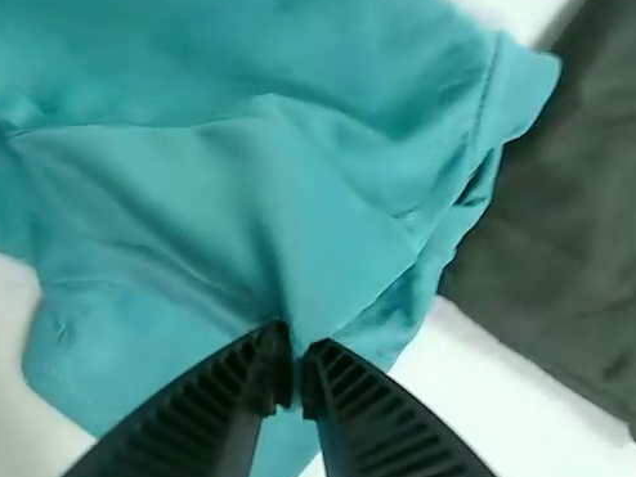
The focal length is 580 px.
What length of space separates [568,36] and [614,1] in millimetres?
21

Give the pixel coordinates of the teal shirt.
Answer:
[225,196]

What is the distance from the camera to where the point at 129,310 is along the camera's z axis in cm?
20.9

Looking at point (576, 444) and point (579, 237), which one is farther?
point (576, 444)

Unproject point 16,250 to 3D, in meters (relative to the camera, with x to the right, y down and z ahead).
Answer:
(-0.108, 0.004, 0.209)

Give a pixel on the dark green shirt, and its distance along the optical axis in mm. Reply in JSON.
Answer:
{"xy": [598, 220], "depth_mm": 225}

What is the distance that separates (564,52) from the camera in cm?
23.2

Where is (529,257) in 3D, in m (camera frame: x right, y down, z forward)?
(0.081, 0.007, 0.220)

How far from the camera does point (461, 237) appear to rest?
0.217 meters

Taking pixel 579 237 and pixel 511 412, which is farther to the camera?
pixel 511 412

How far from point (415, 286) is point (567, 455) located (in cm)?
13.1

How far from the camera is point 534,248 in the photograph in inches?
8.68

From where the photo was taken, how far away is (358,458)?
3.51 inches

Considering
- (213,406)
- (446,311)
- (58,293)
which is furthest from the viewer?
(446,311)

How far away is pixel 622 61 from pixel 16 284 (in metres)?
0.246

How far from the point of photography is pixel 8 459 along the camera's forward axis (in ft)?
0.741

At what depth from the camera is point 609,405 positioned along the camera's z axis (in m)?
0.246

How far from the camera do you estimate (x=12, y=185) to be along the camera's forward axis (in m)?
0.200

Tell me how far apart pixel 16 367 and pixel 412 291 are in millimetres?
153
